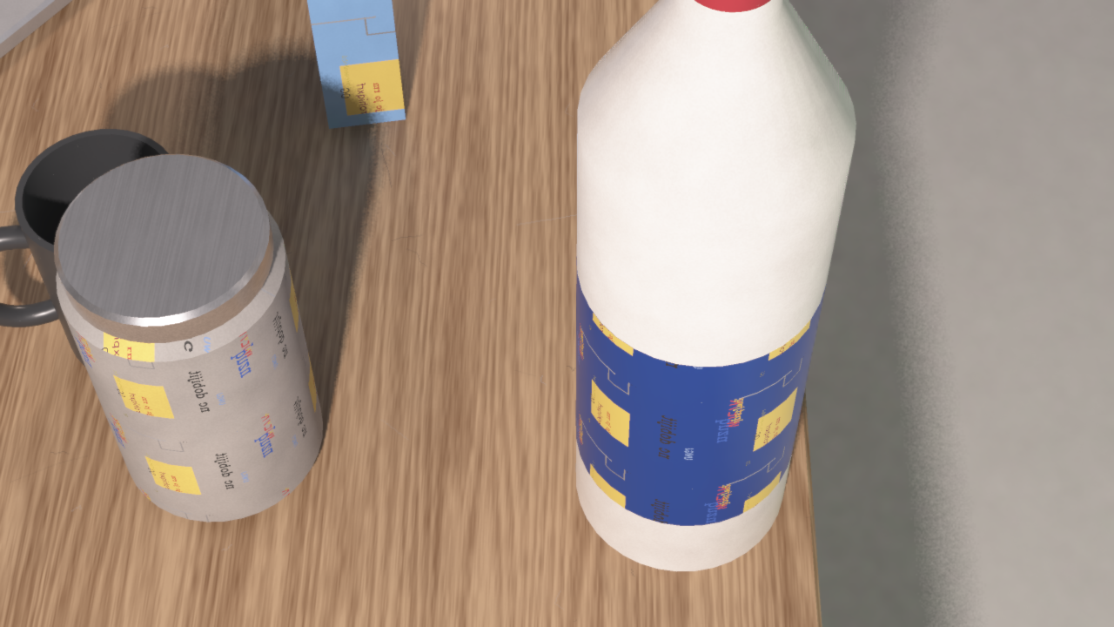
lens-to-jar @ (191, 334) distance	63.8 cm
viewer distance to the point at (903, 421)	166.3 cm
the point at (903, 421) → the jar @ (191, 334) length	112.3 cm
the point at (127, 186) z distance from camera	66.2 cm
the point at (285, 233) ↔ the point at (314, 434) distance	12.4 cm
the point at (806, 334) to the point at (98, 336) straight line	25.2 cm
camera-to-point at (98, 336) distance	64.5 cm
